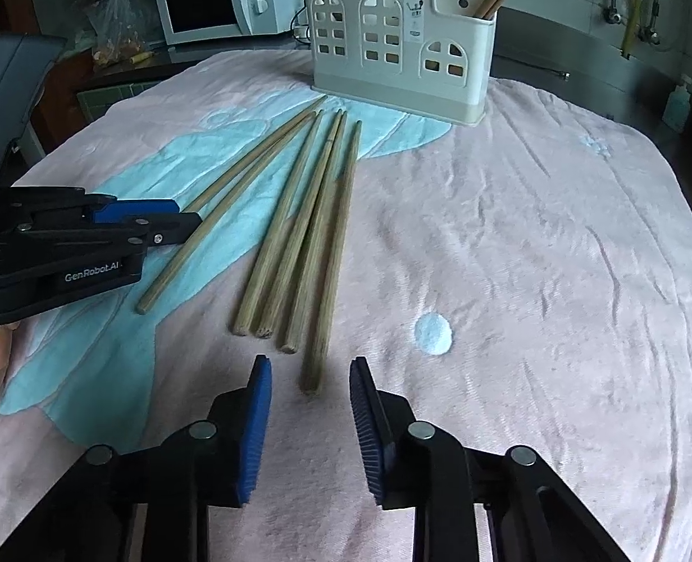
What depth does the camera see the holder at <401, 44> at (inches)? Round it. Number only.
10
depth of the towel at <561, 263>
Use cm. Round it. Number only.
18
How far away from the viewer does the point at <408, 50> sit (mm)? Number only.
263
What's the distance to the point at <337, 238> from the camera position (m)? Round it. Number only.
0.19
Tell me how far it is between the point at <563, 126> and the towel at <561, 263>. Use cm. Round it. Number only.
25
